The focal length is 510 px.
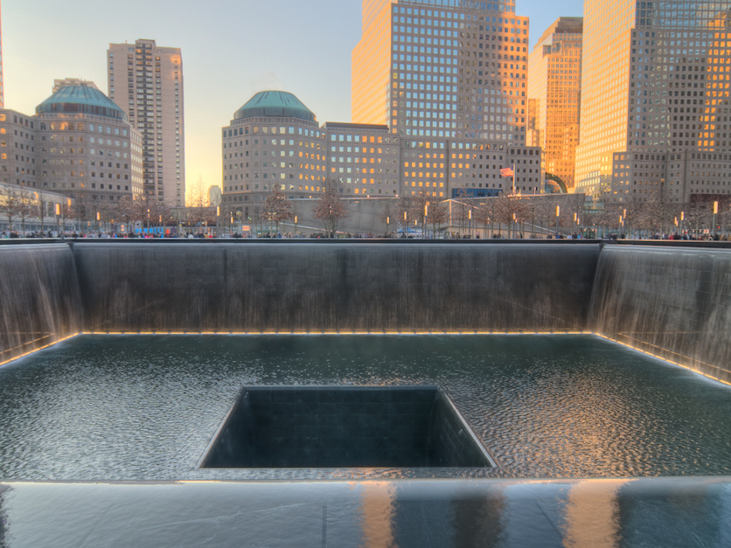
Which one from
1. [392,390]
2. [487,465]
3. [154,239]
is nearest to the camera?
[487,465]

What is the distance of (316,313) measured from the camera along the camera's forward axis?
2708cm

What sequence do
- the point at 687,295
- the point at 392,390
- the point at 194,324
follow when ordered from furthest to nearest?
1. the point at 194,324
2. the point at 687,295
3. the point at 392,390

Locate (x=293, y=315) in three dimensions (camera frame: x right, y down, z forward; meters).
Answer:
(-3.86, 2.22, 26.89)

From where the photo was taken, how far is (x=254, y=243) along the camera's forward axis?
92.9 ft

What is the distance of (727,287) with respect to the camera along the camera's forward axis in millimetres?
19437

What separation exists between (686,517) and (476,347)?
60.7 ft

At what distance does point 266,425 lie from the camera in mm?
16208

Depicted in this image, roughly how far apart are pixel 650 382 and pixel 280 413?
1304 centimetres

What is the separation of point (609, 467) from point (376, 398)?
7083 millimetres

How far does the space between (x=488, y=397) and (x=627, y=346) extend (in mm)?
11777

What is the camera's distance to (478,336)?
87.6 feet

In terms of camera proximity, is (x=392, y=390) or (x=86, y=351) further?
(x=86, y=351)

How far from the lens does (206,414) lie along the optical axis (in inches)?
564

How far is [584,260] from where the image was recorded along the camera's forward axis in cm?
2901

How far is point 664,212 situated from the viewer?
7782 centimetres

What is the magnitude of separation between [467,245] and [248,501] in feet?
81.6

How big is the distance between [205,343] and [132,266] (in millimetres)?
6927

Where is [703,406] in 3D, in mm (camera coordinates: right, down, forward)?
(10247, 4049, 16178)

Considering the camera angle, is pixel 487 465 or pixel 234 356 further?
pixel 234 356

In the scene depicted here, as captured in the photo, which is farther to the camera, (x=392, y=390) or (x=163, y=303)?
(x=163, y=303)

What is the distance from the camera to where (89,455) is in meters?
11.6

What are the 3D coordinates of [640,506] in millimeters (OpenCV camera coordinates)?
(2956, 2513, 5701)
